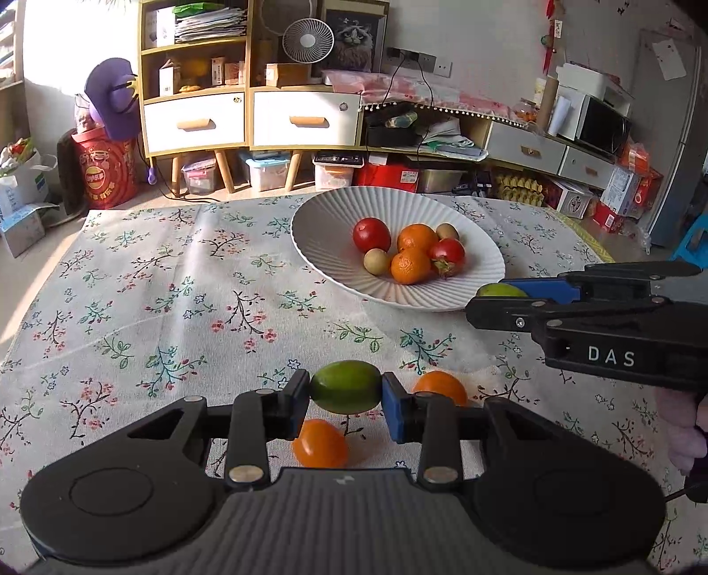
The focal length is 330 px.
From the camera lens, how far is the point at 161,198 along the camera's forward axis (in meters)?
1.07

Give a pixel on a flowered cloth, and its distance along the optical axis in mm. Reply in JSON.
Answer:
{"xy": [177, 288], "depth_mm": 278}

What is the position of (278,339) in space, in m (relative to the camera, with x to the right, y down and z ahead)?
(-0.050, 0.027, 0.248)

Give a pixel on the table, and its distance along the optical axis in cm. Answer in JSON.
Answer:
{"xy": [251, 284], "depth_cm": 28.5}

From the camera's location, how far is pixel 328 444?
0.17 metres

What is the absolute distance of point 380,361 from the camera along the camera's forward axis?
0.24 m

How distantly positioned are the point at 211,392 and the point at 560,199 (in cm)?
173.9

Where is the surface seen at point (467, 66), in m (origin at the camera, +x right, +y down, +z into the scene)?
(0.551, -1.060, 1.122)

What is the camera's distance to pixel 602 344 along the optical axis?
8.9 cm

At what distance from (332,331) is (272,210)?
8.30 inches

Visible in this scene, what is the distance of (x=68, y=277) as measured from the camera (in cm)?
27.1

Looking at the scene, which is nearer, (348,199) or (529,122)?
(348,199)

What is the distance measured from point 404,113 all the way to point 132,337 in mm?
1112

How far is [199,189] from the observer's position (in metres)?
1.11

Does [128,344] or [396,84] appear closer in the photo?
[128,344]

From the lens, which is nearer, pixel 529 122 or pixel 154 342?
pixel 154 342

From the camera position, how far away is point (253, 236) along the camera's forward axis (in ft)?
1.13

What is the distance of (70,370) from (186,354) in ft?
0.37

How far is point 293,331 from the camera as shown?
250 millimetres

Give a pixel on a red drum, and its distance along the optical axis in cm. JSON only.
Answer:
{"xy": [104, 170], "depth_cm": 92.9}
